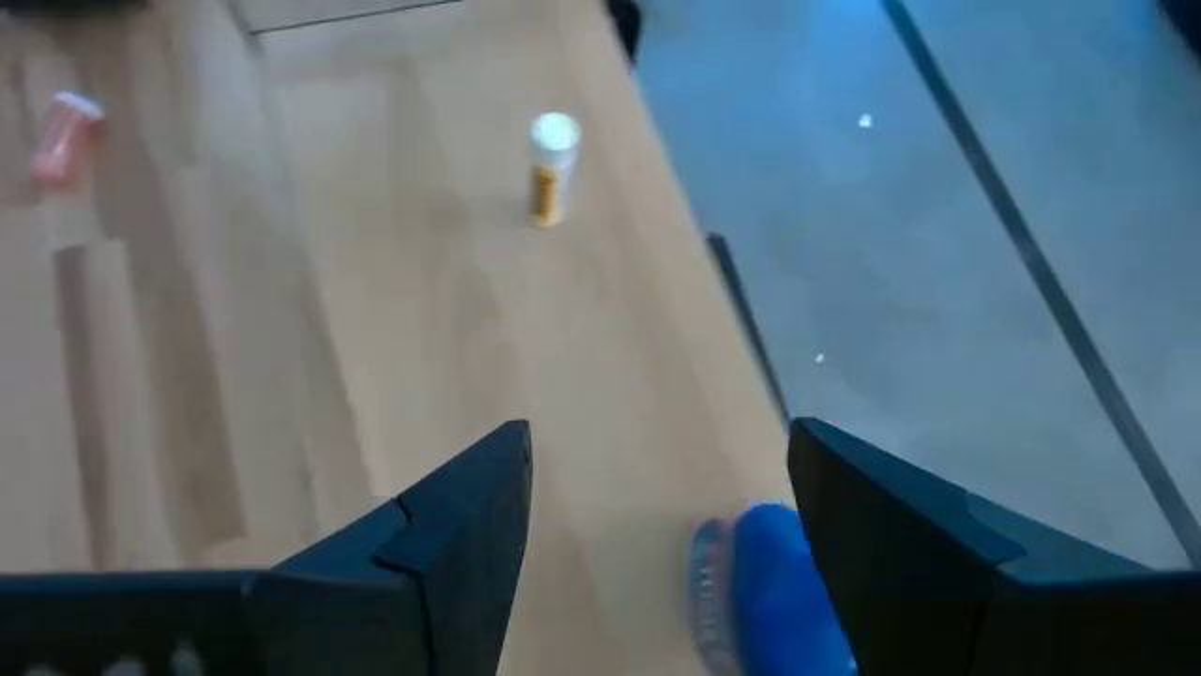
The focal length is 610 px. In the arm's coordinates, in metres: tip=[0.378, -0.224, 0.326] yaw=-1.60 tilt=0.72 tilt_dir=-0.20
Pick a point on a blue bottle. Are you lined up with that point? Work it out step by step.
Blue bottle: at (785, 586)
Where the gripper would land if it went straight down: (574, 515)
Offset right in the picture ≈ 0.060 m
Offset up in the picture ≈ -0.027 m
Picture right, in the arm's axes = (cos(yaw), sin(yaw)) = (cos(-1.60), sin(-1.60)) = (-0.029, -1.000)
Picture up, in the arm's axes = (-sin(yaw), cos(yaw)) = (1.000, -0.029)
Move = offset right * picture right + offset up * picture up = 0.060 * (-0.029, -1.000) + (-0.027) * (1.000, -0.029) = (-0.029, -0.059) m
New position = tip + move = (0.378, -0.224) + (-0.029, -0.059) = (0.349, -0.283) m
Distance to move = sqrt((-0.029)^2 + (-0.059)^2) = 0.066 m
Lined up (within 0.02 m)? 0.066 >= 0.02, so no
